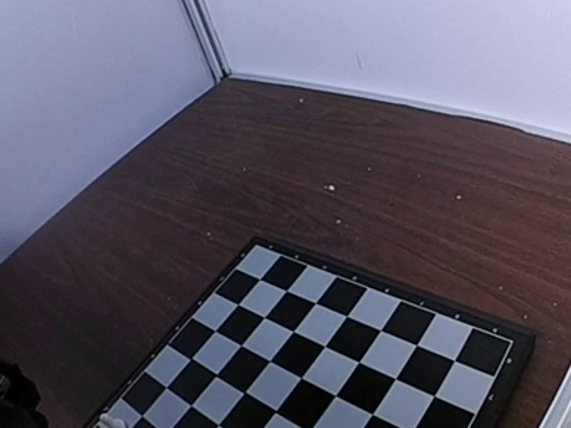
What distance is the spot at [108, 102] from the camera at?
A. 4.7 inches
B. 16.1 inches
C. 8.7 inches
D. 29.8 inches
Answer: D.
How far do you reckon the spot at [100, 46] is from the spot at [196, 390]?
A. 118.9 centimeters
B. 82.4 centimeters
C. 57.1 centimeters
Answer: C.
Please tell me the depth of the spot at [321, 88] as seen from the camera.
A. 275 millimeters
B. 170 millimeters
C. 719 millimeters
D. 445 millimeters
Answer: C.
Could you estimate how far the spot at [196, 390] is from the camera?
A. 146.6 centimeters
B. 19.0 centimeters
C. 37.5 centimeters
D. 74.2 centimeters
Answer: C.
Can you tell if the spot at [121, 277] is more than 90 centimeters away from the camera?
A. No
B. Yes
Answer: A.
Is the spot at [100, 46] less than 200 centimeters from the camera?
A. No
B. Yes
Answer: B.
